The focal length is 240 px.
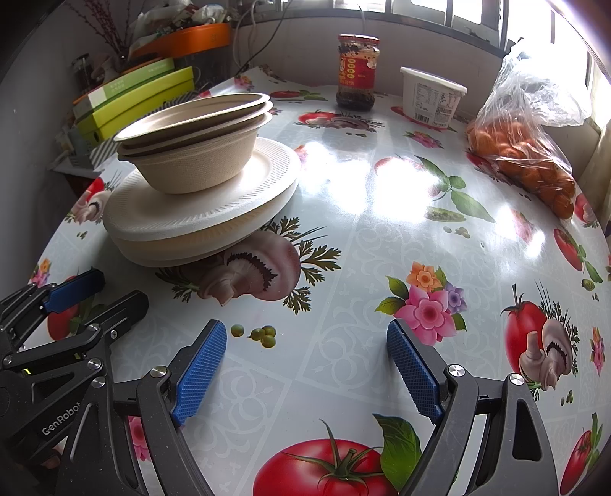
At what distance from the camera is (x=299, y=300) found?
131 millimetres

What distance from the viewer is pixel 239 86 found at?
1.254ft

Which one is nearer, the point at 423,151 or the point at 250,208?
the point at 250,208

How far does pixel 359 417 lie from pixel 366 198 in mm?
156

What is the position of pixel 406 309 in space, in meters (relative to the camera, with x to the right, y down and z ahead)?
(0.059, 0.029, 0.125)

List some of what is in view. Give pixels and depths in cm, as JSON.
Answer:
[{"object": "bowls", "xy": [194, 152], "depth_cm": 12.2}]

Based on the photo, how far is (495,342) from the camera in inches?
4.16

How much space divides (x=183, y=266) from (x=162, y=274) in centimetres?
1.7

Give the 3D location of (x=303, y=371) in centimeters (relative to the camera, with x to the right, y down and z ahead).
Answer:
(-0.1, 5.6, 10.7)

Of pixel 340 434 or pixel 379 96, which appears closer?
pixel 340 434

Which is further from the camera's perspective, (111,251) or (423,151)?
(423,151)

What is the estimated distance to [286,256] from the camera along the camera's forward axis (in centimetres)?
14.9

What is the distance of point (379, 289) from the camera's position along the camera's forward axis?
0.438ft

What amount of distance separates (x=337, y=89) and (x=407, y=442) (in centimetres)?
58.8

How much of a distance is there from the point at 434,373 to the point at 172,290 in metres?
0.151

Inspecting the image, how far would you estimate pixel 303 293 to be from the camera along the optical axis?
133 millimetres

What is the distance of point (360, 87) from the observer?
0.292 m

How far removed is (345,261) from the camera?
146mm
